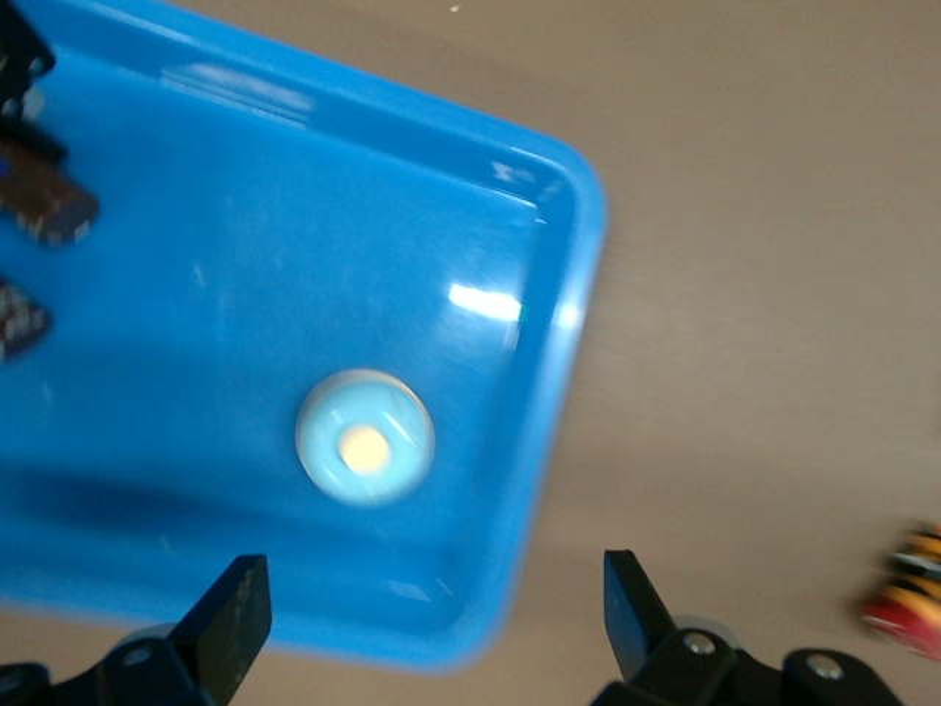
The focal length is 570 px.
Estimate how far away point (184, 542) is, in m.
0.279
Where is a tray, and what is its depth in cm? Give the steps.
Location: (312, 219)
Endpoints: (31, 296), (566, 378)
Size in the image = sqrt((566 - 31)**2 + (378 - 296)**2) = 541 px
Real size ~ 25.7 cm
Distance = focal length * real size / size in the image = 570 * 25.7 / 541 = 27.1 cm
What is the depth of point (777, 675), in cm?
10.1
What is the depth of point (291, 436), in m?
0.287
